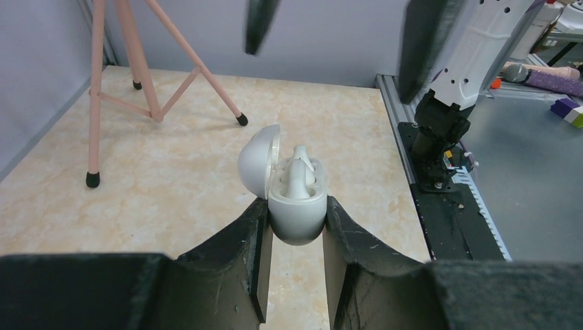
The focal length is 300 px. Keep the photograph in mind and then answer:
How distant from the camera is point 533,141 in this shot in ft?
2.227

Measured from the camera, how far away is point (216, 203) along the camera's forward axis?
49.7 centimetres

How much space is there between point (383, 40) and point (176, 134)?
557mm

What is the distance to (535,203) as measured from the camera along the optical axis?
552mm

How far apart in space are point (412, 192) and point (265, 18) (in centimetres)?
50.9

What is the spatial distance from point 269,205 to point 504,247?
0.518m

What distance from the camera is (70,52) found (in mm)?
674

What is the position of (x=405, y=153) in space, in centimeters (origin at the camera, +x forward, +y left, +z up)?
(61.5, -22.6, 2.4)

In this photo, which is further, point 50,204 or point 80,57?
point 80,57

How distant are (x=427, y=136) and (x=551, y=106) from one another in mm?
497

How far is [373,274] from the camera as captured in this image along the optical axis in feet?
0.205

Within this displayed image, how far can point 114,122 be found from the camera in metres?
0.611

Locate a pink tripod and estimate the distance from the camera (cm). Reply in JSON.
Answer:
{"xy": [138, 62], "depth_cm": 49.8}

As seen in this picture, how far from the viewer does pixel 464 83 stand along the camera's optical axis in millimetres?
457

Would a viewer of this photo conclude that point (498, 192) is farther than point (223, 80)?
No

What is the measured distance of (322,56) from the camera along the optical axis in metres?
0.789

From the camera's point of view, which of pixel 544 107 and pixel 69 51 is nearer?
pixel 69 51

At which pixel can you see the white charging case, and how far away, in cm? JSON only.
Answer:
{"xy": [297, 216], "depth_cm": 11.2}

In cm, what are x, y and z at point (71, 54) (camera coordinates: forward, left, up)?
(67.7, 51.8, 25.5)
